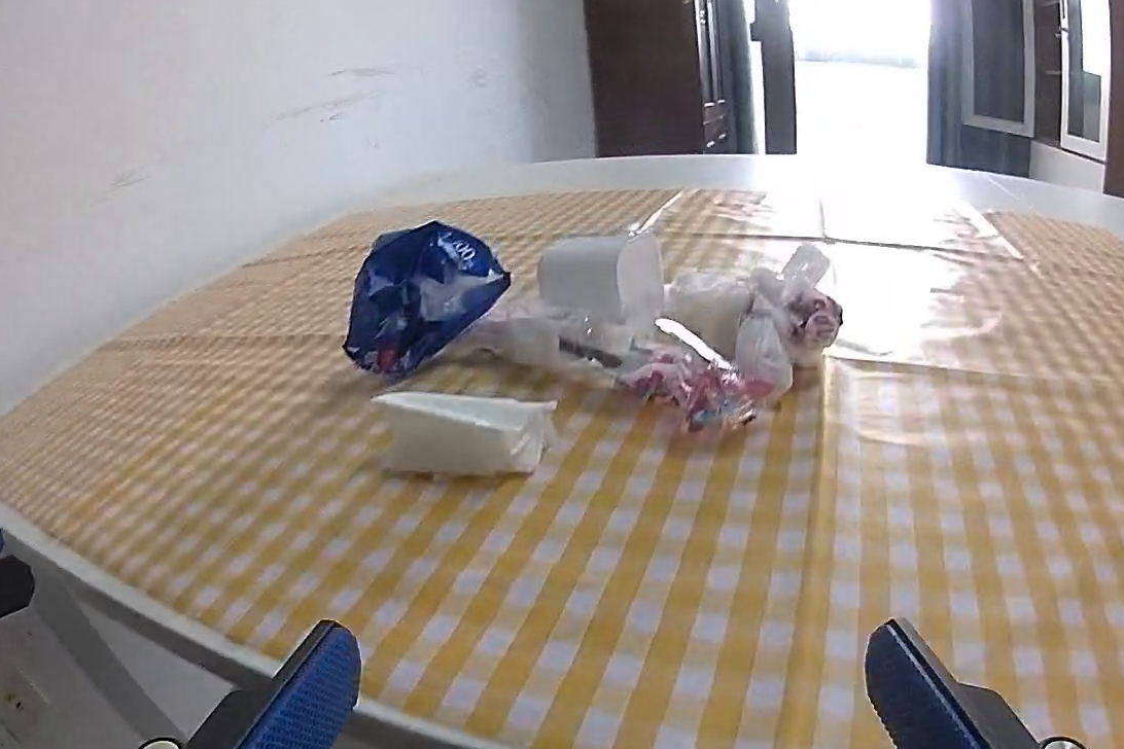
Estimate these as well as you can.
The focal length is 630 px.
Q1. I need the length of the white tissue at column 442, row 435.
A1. 7.3 cm.

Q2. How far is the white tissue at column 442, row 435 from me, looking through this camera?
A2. 26.7 cm.

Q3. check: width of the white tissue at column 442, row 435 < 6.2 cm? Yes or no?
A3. Yes.

